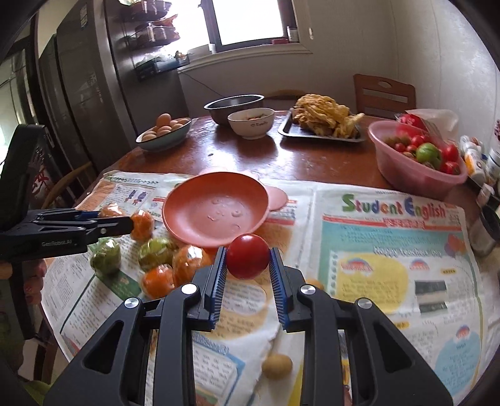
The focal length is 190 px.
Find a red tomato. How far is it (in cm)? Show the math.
Position in the image: (247, 255)
Edge pixels: (247, 234), (247, 279)
Apparent size = 279 - 234 = 45 px
Physical size: about 2.8 cm
Depth = focal length * physical size / apparent size = 190 * 2.8 / 45 = 11.8 cm
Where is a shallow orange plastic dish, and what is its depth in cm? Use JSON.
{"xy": [211, 209], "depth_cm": 27.1}
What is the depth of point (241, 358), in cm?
12.5
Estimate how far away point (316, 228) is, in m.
0.220
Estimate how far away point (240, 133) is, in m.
0.436
